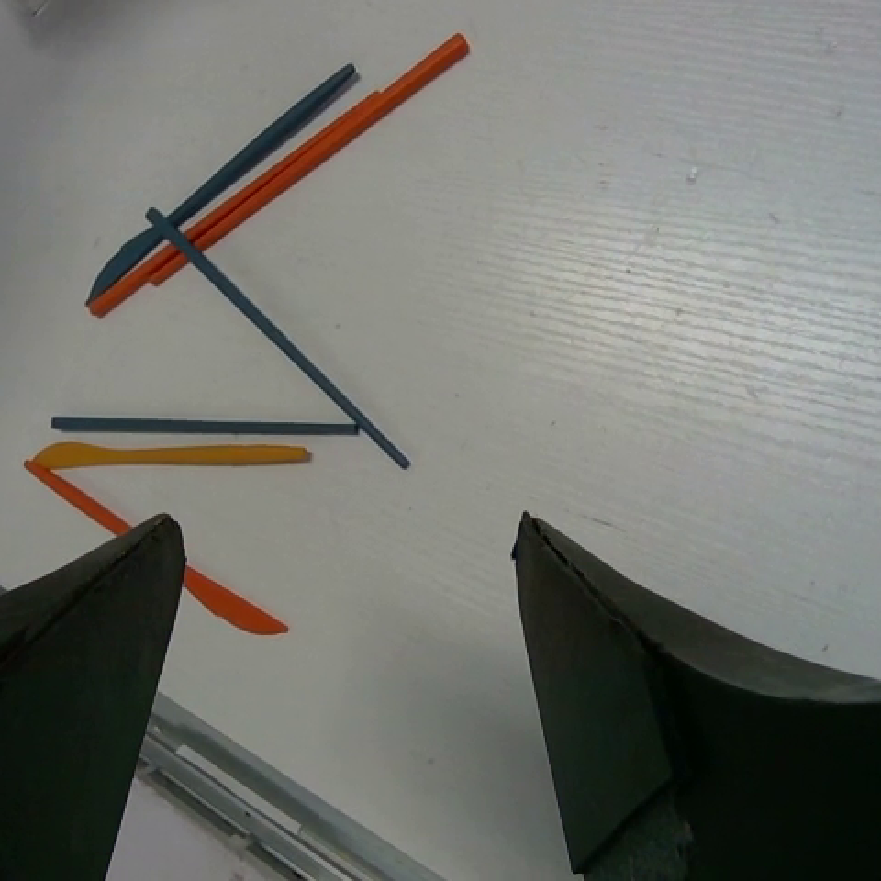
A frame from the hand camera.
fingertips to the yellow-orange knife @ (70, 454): 291 millimeters
